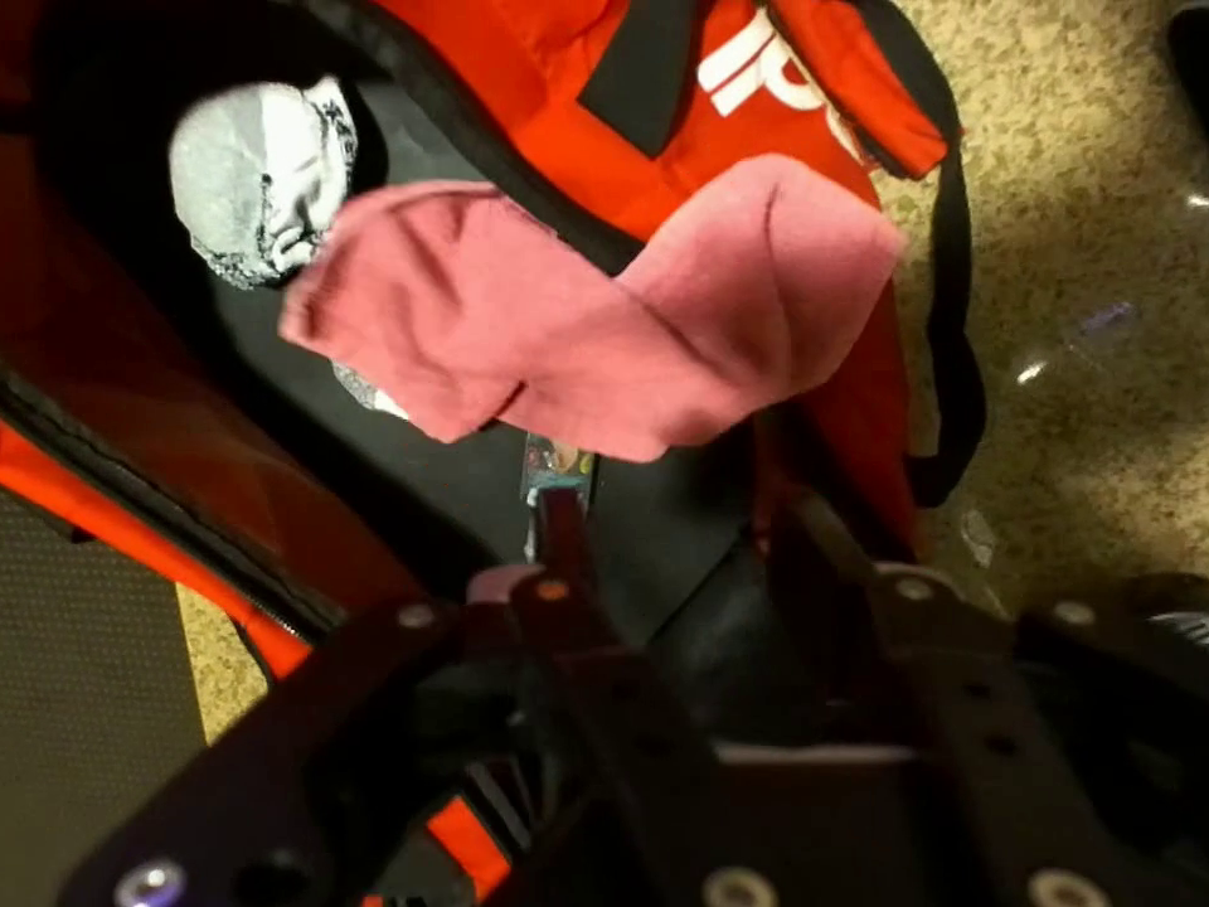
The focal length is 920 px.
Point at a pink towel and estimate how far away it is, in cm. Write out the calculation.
Position in the image: (443, 297)
Endpoints: (292, 341), (881, 293)
Span in pixels = √((881 - 292)² + (341 - 293)²) = 591 px
True span ≈ 24.9 cm
Depth = focal length · true span / span in pixels = 920 · 24.9 / 591 = 38.8 cm
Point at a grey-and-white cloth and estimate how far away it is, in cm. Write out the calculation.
Position in the image: (265, 140)
Endpoints: (256, 85), (276, 281)
Span in pixels = √((276 - 256)² + (281 - 85)²) = 197 px
True span ≈ 8.1 cm
Depth = focal length · true span / span in pixels = 920 · 8.1 / 197 = 37.8 cm
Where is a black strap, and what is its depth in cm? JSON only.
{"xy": [640, 77], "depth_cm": 31.8}
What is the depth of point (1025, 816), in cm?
7.7
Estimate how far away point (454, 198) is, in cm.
37.8
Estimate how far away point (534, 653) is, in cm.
11.1
